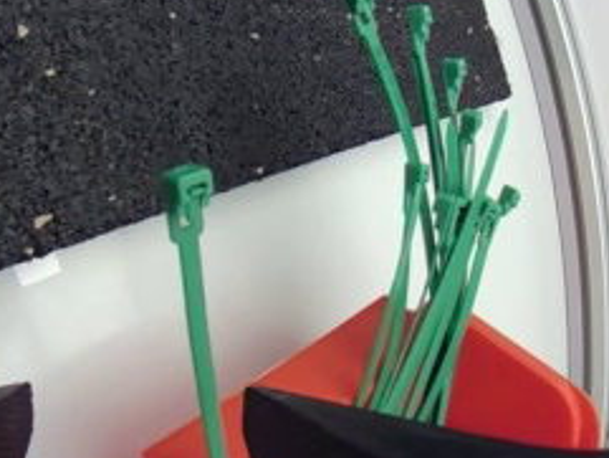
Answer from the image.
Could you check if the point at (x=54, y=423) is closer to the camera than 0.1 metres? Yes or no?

No.

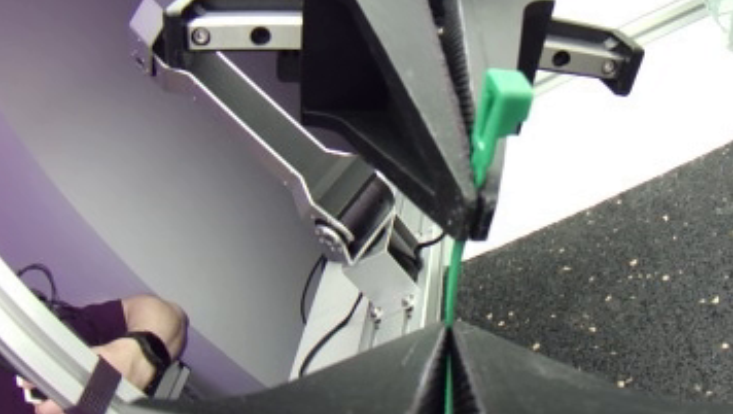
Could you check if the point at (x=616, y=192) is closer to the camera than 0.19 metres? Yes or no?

No.

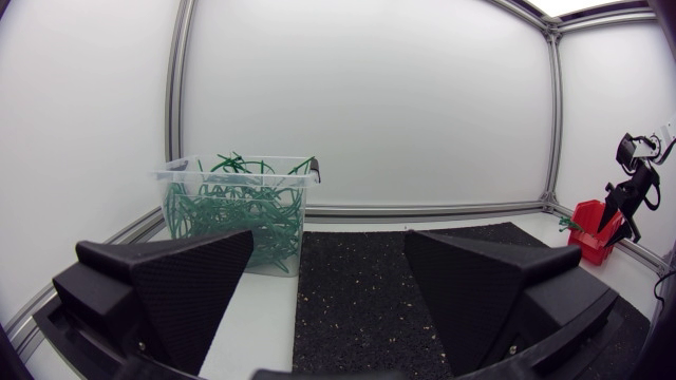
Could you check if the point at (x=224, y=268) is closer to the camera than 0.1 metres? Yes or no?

Yes.

